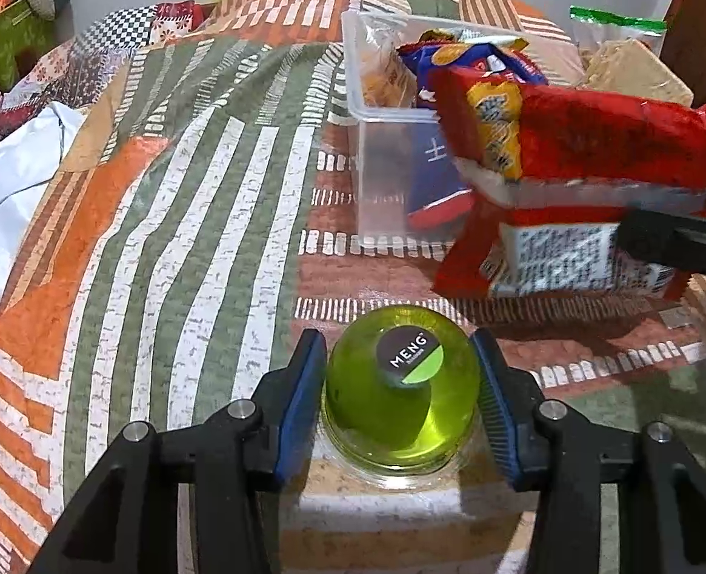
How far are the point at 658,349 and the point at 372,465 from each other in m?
0.138

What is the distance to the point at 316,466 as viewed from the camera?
0.109m

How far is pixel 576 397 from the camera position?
11.9cm

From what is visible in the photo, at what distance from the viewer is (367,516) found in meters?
0.099

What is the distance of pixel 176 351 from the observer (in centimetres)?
13.0

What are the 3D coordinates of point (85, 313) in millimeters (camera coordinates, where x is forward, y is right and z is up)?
(139, -124, -16)

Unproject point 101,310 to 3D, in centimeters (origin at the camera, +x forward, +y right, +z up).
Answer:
(14.1, -11.5, -1.4)

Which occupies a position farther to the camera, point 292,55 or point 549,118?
point 292,55

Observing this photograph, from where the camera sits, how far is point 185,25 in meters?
0.662

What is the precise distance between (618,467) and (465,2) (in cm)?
74.5

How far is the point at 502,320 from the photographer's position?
0.145 meters

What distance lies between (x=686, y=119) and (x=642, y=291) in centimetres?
6.8

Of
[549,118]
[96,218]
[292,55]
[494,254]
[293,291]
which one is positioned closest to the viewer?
[549,118]

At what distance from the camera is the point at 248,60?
24.5cm

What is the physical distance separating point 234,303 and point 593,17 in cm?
31.5

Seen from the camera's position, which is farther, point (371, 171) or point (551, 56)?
point (551, 56)

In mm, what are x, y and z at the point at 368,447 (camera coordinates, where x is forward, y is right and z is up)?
(93, 3, -43)

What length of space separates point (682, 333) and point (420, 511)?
0.152 m

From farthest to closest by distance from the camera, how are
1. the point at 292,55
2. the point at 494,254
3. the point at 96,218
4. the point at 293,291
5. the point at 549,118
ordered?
the point at 292,55
the point at 96,218
the point at 293,291
the point at 494,254
the point at 549,118

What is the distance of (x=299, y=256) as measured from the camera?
0.168 m

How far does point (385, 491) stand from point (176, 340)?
0.092m

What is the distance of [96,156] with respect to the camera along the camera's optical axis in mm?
249
